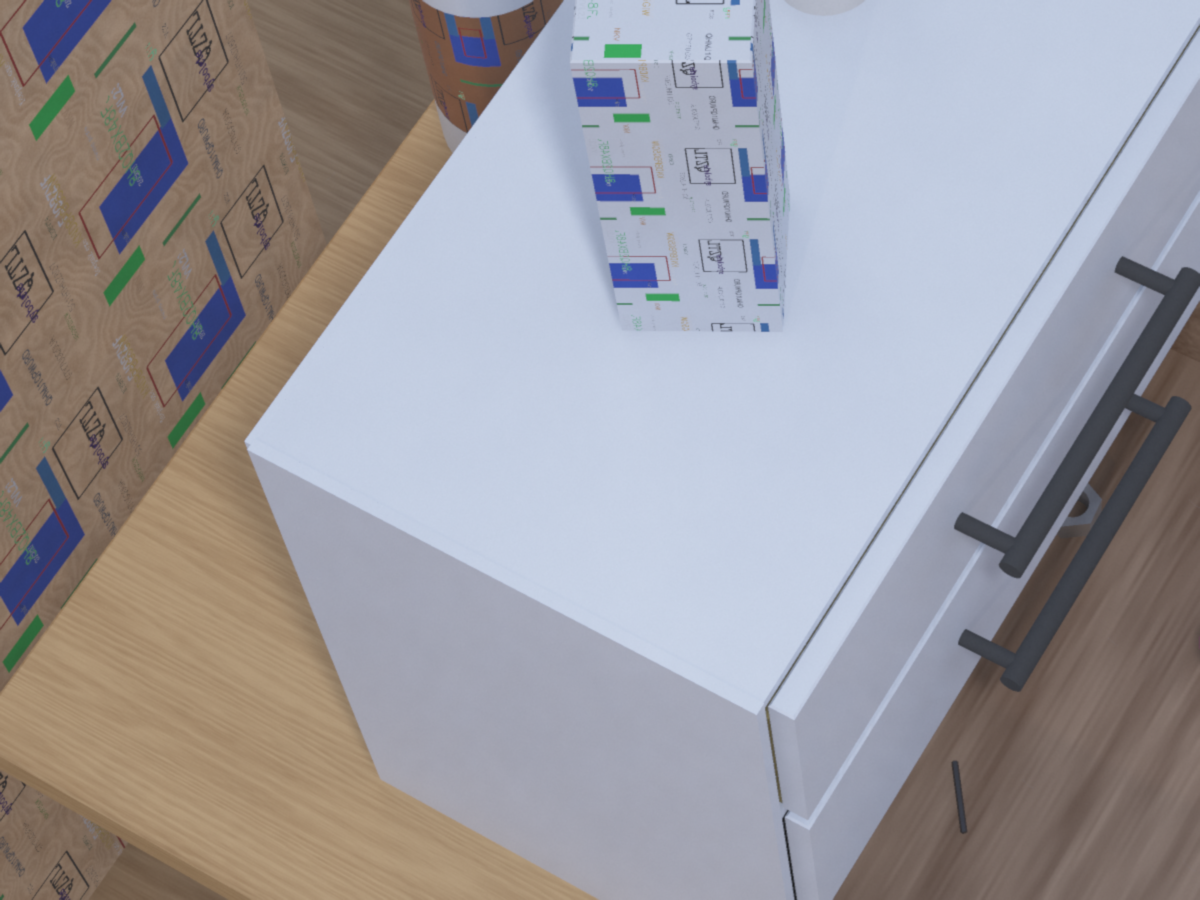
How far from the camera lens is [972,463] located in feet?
4.79

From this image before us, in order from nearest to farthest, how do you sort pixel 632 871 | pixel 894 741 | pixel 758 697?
1. pixel 758 697
2. pixel 894 741
3. pixel 632 871

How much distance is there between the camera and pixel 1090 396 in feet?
5.24

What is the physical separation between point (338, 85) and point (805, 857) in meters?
1.67

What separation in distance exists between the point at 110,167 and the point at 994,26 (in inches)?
35.15

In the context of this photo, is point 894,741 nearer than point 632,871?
Yes

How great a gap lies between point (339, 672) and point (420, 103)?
146.9cm

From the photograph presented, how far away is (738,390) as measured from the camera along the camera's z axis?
4.769 ft

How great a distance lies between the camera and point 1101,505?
1783mm

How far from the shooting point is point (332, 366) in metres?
1.48

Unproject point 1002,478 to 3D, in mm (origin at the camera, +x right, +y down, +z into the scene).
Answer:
(173, 12, 1518)

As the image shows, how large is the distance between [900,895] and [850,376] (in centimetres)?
35.4

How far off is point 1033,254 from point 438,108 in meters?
0.53

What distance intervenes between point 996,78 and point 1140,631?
1.187 ft

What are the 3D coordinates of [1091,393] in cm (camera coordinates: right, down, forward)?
(22.2, -2.5, 159.6)

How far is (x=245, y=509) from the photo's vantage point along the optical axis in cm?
185.1

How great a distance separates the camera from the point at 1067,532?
1779mm

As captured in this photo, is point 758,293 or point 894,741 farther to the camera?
point 894,741

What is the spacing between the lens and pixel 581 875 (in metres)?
1.71

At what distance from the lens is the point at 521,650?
4.855 ft

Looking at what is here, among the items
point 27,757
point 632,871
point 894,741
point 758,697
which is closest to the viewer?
point 758,697

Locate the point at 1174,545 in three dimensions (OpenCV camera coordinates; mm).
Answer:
(288, 48, 1776)
